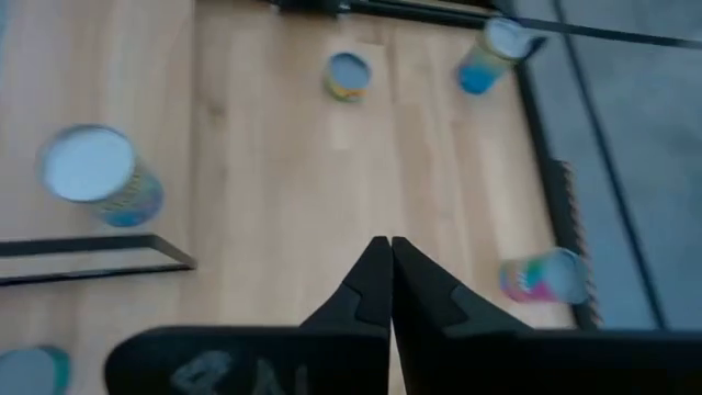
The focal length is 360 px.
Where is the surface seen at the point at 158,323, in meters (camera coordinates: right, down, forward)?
(-0.210, 0.141, 0.385)

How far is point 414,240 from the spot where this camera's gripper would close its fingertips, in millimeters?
386

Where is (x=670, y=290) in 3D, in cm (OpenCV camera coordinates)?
(150.6, 45.3, 165.3)

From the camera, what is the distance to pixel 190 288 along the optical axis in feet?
1.321

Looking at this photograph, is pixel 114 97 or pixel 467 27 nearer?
pixel 114 97

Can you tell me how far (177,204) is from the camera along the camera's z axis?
38.7cm

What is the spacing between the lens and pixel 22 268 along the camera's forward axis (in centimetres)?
33.2

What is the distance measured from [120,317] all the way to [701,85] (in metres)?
3.110

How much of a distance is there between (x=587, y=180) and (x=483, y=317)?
6.650ft

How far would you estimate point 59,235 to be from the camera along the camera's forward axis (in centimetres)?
35.0

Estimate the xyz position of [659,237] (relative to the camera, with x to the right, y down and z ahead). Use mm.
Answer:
(1526, 215, 1734)

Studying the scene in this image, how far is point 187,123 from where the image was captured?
0.417 metres

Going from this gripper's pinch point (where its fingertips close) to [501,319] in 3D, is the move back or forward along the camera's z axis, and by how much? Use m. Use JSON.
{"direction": "back", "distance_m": 0.050}

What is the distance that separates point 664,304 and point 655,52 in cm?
155.3

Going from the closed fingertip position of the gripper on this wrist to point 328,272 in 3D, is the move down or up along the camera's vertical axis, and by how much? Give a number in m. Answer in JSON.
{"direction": "down", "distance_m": 0.080}

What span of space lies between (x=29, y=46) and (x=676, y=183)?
256.7 centimetres

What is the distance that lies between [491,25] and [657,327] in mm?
1789

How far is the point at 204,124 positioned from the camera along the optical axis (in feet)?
1.525

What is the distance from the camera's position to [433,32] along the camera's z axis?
61.2 cm

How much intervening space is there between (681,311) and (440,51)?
6.206ft

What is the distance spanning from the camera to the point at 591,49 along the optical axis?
203.8cm

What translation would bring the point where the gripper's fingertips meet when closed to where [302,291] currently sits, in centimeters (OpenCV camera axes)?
(-6.9, 9.9, 32.1)

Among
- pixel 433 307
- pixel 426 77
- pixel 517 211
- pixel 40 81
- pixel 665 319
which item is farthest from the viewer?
pixel 665 319

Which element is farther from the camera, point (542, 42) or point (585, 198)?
point (585, 198)

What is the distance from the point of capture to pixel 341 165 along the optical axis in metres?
0.493

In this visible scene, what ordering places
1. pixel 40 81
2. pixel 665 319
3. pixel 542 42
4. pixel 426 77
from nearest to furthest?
1. pixel 40 81
2. pixel 426 77
3. pixel 542 42
4. pixel 665 319

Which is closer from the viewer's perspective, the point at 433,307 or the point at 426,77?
the point at 433,307
